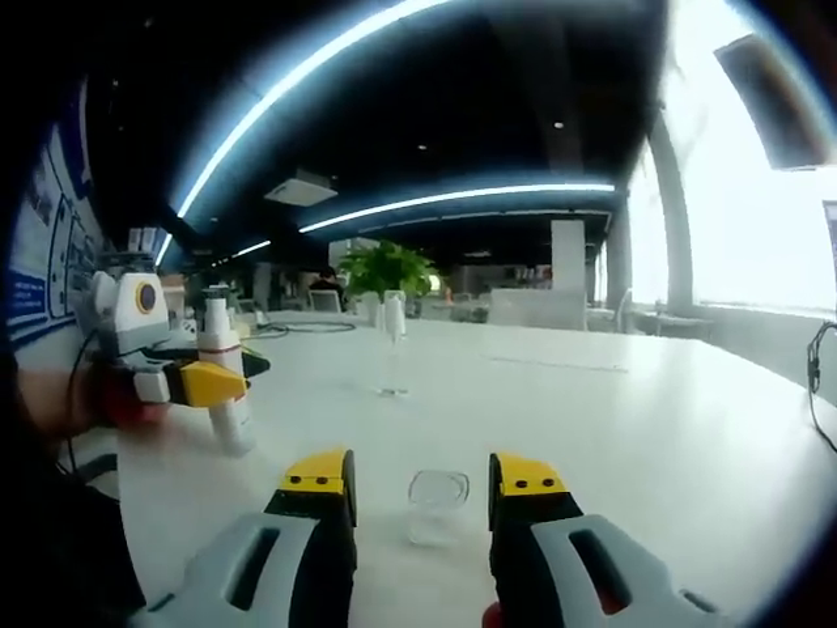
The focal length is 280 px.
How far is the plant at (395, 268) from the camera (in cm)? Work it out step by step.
Real size ≈ 30.2 cm
Edge pixels: (347, 271), (431, 266)
Apparent size = √((431 − 347)² + (271 − 266)²) = 84 px
Distance = focal length × real size ÷ apparent size = 280 × 30.2 ÷ 84 = 100.7 cm
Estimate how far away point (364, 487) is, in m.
0.15
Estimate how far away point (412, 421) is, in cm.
25.5
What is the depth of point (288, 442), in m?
0.19
